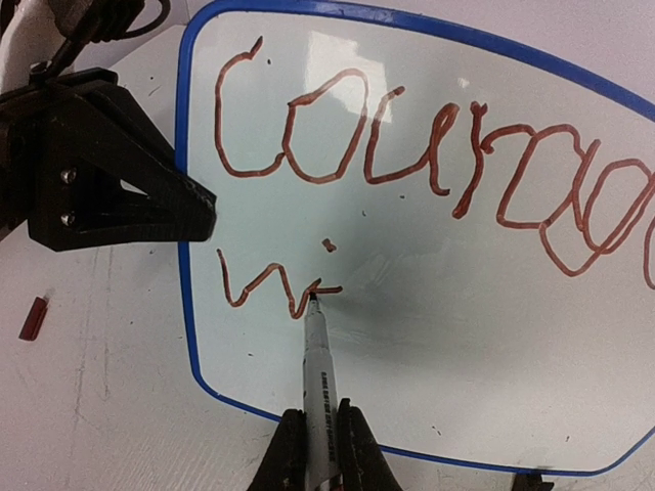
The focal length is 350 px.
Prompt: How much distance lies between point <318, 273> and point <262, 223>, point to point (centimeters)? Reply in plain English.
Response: The Euclidean distance from point <318, 273> to point <262, 223> measures 3 centimeters.

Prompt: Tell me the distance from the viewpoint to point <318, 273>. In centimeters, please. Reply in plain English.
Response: The camera sees point <318, 273> at a depth of 14 centimeters.

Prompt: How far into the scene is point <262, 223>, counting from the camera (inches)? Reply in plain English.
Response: From the viewpoint of this photo, point <262, 223> is 5 inches away.

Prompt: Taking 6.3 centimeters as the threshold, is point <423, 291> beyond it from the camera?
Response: Yes

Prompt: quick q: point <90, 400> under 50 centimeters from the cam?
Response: Yes

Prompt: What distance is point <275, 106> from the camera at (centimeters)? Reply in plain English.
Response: From the viewpoint of this photo, point <275, 106> is 11 centimeters away.

